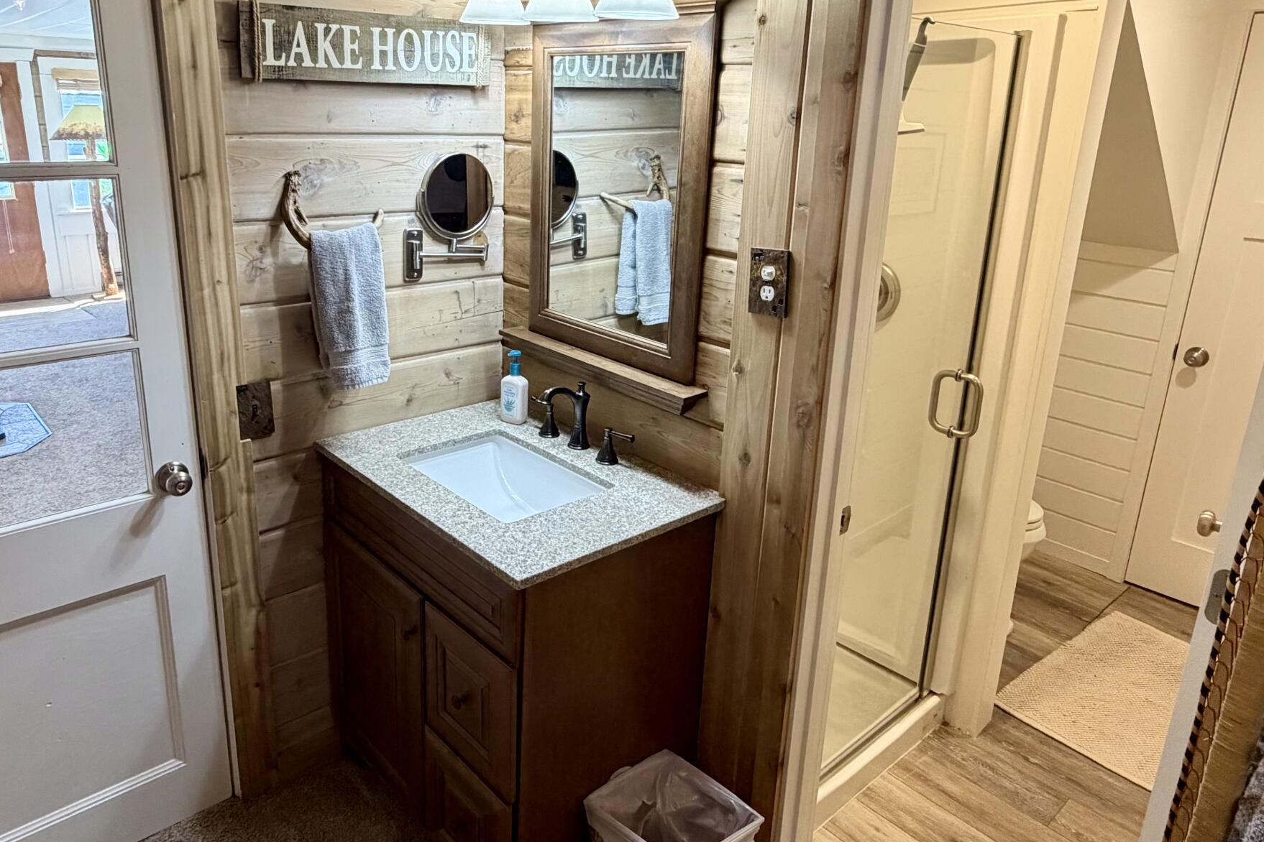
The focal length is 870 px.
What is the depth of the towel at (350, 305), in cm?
196.7
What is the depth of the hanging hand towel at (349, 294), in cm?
196.7
